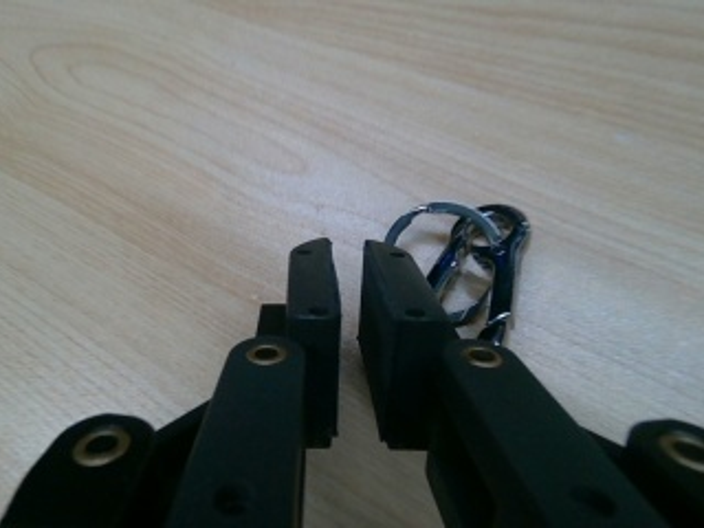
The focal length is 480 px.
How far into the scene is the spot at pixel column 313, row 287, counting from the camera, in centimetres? 8.3 centimetres
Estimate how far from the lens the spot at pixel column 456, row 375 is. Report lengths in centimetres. 6.9 centimetres
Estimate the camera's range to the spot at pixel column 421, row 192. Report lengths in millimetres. 133 millimetres
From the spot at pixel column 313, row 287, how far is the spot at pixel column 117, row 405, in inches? 2.6 inches
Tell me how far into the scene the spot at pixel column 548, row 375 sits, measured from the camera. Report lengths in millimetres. 111 millimetres
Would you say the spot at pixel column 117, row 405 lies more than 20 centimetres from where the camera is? nope
